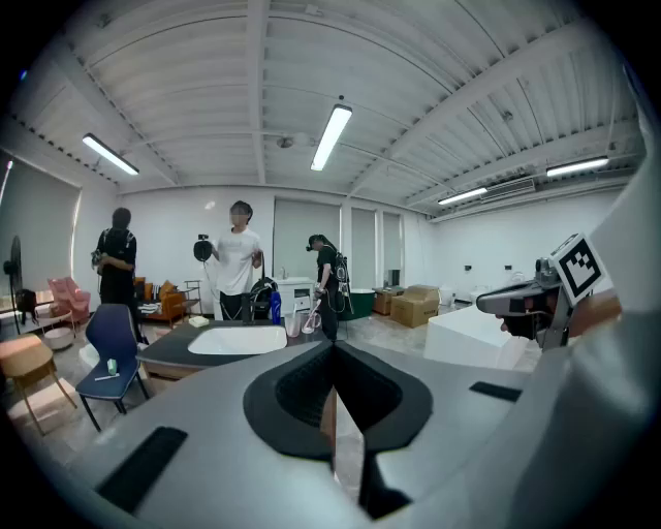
Distance of the point at (230, 253) from camera < 3 m? (yes/no) Yes.
Distance of the cups at (296, 325) from camera < 0.52 m? (yes/no) No.
Distance of the point at (379, 339) from camera < 3.2 m? (yes/no) Yes.
Distance of the point at (294, 281) from camera < 4.2 m? (yes/no) Yes.
